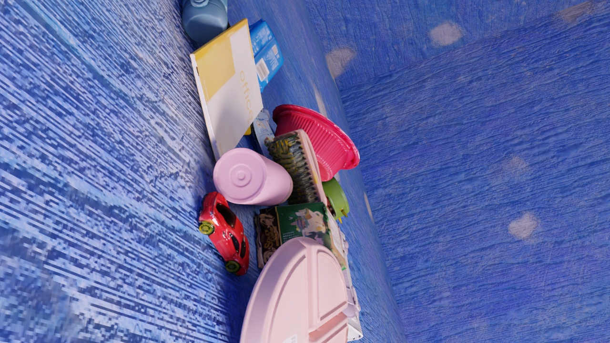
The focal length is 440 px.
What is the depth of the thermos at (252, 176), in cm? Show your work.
Edge pixels: (212, 178), (291, 178)
Real span across the view ≈ 10.7 cm
Span in the image = 291 - 212 = 79 px
Distance = focal length × real span / span in the image = 440 × 10.7 / 79 = 59.6 cm
